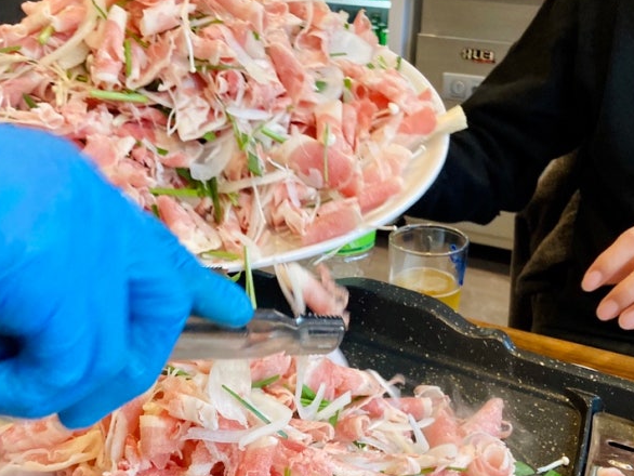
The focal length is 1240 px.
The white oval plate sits 76.8 cm from the camera.
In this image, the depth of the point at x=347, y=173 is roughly 79.3 cm.
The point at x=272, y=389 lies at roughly 77.4 cm from the camera.
